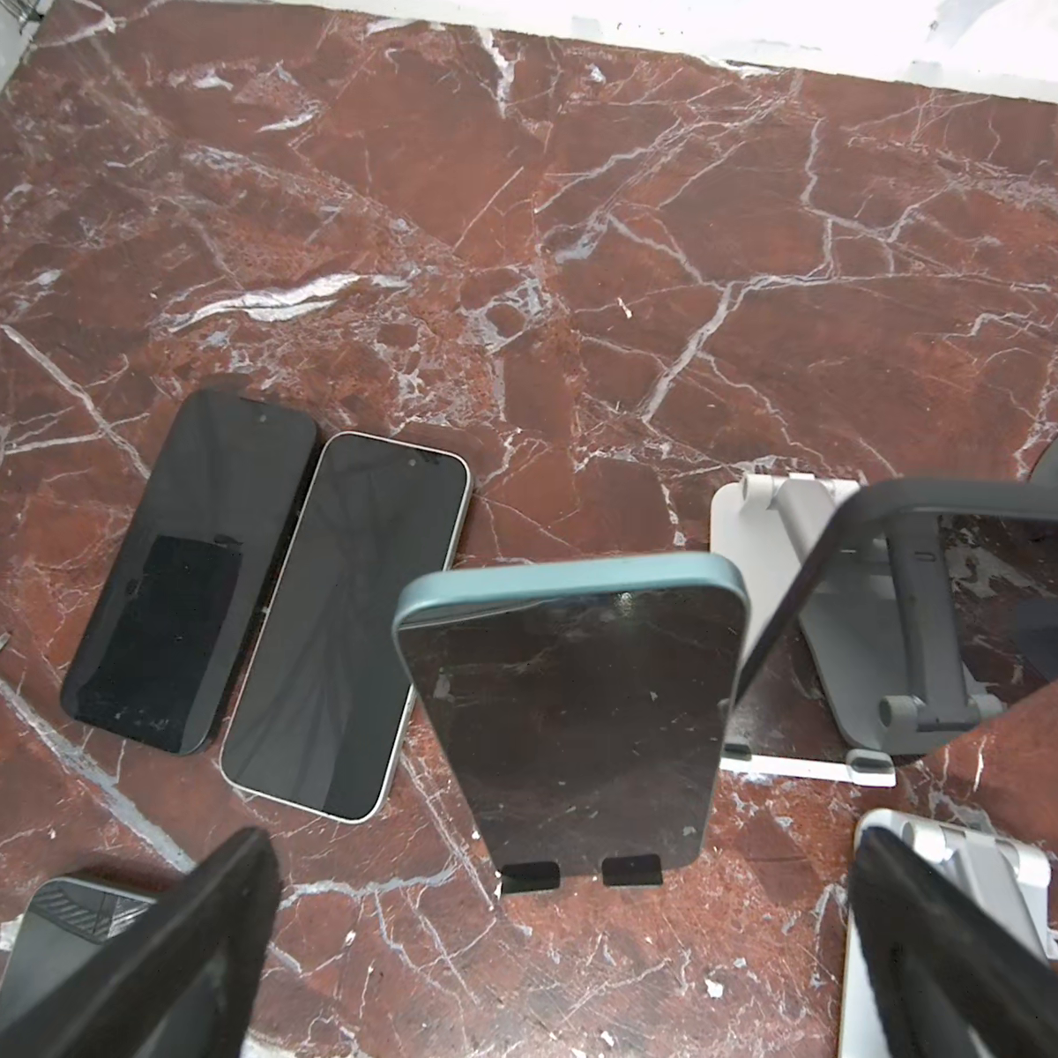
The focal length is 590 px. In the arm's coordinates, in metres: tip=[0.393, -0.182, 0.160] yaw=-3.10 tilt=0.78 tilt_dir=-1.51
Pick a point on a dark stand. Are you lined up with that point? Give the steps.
Dark stand: pixel (532, 875)
Where the gripper would land if it went straight down: (568, 806)
Error right in the picture ≈ -0.014 m
Error up in the picture ≈ -0.026 m
Picture right, in the arm's axes = (cos(yaw), sin(yaw)) = (cos(-3.10), sin(-3.10)) = (-0.999, -0.042)
Picture up, in the arm's axes = (-sin(yaw), cos(yaw)) = (0.042, -0.999)
Move = error right × picture right + error up × picture up = -0.014 × (-0.999, -0.042) + (-0.026) × (0.042, -0.999) = (0.013, 0.027) m
New position = tip + move = (0.393, -0.182) + (0.013, 0.027) = (0.406, -0.155) m
Distance to move = √(0.013² + 0.027²) = 0.030 m
Lined up (within 0.02 m)? 0.030 ≥ 0.02, so no
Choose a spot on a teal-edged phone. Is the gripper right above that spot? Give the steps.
Teal-edged phone: pixel (571, 724)
Where the gripper would land if it went straight down: (568, 806)
Error right in the picture ≈ 0.001 m
Error up in the picture ≈ 0.020 m
Picture right, in the arm's axes = (cos(yaw), sin(yaw)) = (cos(-3.10), sin(-3.10)) = (-0.999, -0.042)
Picture up, in the arm's axes = (-sin(yaw), cos(yaw)) = (0.042, -0.999)
Move = error right × picture right + error up × picture up = 0.001 × (-0.999, -0.042) + 0.020 × (0.042, -0.999) = (0.000, -0.020) m
New position = tip + move = (0.393, -0.182) + (0.000, -0.020) = (0.393, -0.202) m
Distance to move = √(0.000² + (-0.020)²) = 0.02000 m
Lined up (within 0.02 m)? 0.02000 ≥ 0.02, so no
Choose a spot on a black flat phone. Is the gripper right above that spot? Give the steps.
Black flat phone: pixel (197, 567)
Where the gripper would land if it went straight down: (568, 806)
Error right in the picture ≈ -0.165 m
Error up in the picture ≈ 0.084 m
Picture right, in the arm's axes = (cos(yaw), sin(yaw)) = (cos(-3.10), sin(-3.10)) = (-0.999, -0.042)
Picture up, in the arm's axes = (-sin(yaw), cos(yaw)) = (0.042, -0.999)
Move = error right × picture right + error up × picture up = -0.165 × (-0.999, -0.042) + 0.084 × (0.042, -0.999) = (0.168, -0.077) m
New position = tip + move = (0.393, -0.182) + (0.168, -0.077) = (0.561, -0.259) m
Distance to move = √(0.168² + (-0.077)²) = 0.185 m
Lined up (within 0.02 m)? 0.185 ≥ 0.02, so no
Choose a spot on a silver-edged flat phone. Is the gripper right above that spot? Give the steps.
Silver-edged flat phone: pixel (351, 622)
Where the gripper would land if it went straight down: (568, 806)
Error right in the picture ≈ -0.093 m
Error up in the picture ≈ 0.060 m
Picture right, in the arm's axes = (cos(yaw), sin(yaw)) = (cos(-3.10), sin(-3.10)) = (-0.999, -0.042)
Picture up, in the arm's axes = (-sin(yaw), cos(yaw)) = (0.042, -0.999)
Move = error right × picture right + error up × picture up = -0.093 × (-0.999, -0.042) + 0.060 × (0.042, -0.999) = (0.095, -0.056) m
New position = tip + move = (0.393, -0.182) + (0.095, -0.056) = (0.488, -0.238) m
Distance to move = √(0.095² + (-0.056)²) = 0.110 m
Lined up (within 0.02 m)? 0.110 ≥ 0.02, so no
